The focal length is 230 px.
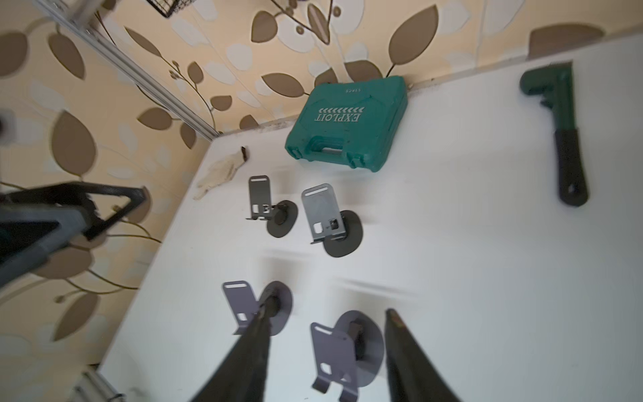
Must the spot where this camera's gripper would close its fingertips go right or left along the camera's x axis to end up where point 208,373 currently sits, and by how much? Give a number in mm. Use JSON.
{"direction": "left", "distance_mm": 223}

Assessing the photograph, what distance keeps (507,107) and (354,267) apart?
36.0 cm

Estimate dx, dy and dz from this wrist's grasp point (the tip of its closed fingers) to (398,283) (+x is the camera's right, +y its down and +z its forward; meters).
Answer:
(0.108, 0.070, 0.242)

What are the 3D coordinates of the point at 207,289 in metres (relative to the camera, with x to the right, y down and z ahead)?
(-0.278, 0.201, 0.524)

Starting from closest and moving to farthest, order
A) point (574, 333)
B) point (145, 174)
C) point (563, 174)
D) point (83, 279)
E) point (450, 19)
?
point (574, 333)
point (563, 174)
point (450, 19)
point (83, 279)
point (145, 174)

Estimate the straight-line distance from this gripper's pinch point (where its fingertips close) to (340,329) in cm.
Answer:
28.9

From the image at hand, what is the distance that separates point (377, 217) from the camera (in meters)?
0.40

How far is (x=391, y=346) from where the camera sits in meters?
0.09

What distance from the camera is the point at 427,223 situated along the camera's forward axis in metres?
0.35

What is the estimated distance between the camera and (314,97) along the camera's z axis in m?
0.55

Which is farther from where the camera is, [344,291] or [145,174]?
[145,174]

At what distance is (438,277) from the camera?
31.8cm

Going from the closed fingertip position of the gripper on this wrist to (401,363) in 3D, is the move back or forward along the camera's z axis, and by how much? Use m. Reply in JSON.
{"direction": "back", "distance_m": 0.019}

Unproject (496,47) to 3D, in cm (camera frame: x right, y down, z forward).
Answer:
(32.5, -26.7, 43.1)

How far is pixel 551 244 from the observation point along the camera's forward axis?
0.28 metres

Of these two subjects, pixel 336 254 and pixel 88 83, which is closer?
pixel 336 254

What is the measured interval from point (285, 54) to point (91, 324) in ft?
2.74

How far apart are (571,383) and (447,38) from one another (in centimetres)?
51.3

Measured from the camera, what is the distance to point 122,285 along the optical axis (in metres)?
0.67

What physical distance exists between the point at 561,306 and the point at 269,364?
405 mm

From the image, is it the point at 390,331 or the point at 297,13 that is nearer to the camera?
the point at 390,331

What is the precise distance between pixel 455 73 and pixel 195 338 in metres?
0.76

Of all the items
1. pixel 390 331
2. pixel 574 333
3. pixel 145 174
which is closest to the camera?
pixel 390 331

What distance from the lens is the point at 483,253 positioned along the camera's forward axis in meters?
0.30

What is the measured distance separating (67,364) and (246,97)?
0.80 meters

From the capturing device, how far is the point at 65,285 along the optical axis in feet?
1.87

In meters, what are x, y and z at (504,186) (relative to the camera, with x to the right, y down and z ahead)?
(0.260, -0.014, 0.328)
